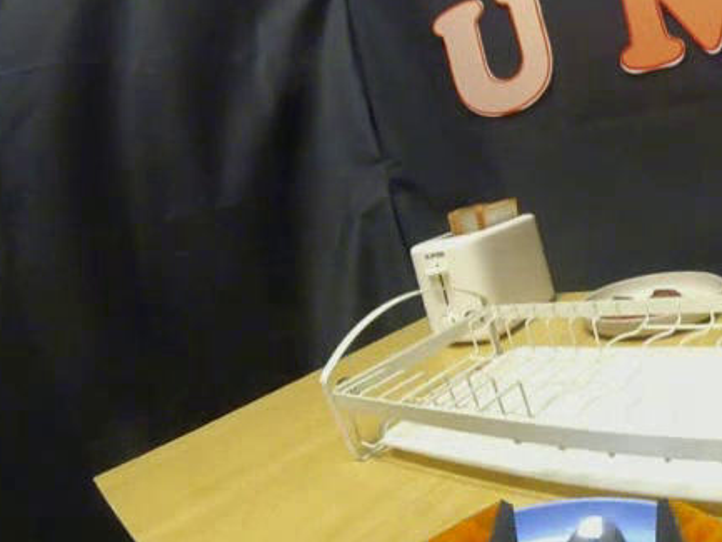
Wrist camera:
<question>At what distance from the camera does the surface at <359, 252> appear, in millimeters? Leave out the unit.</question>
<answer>1250</answer>
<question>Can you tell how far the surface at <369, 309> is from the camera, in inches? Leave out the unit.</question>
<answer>49.4</answer>
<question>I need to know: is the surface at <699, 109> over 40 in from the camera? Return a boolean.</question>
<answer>False</answer>
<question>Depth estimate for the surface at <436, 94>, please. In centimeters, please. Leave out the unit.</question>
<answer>111.3</answer>
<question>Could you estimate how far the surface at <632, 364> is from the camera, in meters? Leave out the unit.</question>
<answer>0.476</answer>
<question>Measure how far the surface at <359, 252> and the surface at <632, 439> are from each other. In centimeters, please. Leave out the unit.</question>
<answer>102.7</answer>
